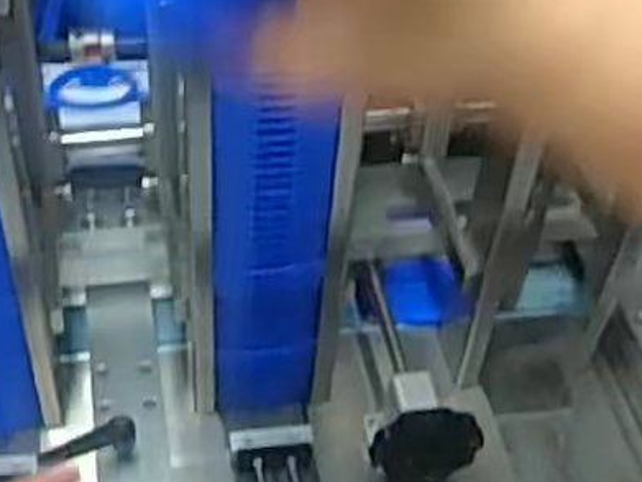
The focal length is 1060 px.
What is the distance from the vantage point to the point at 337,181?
2.126ft

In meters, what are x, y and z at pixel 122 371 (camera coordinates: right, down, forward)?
(-0.141, 0.092, 0.739)

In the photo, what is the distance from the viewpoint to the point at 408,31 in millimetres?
290

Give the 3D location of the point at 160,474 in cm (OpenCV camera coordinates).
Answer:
(-10.5, 15.3, 67.8)

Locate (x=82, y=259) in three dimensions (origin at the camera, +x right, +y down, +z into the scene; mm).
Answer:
(-180, 14, 793)

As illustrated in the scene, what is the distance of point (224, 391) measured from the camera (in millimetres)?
763

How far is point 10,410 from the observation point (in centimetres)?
72.0

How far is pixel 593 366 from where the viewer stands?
848 mm

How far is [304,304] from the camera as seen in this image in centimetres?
71.7

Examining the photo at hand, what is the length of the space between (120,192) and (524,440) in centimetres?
36.3

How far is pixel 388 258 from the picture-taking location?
0.895 m

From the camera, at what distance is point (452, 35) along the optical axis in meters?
0.291

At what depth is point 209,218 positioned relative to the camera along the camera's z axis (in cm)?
64.8
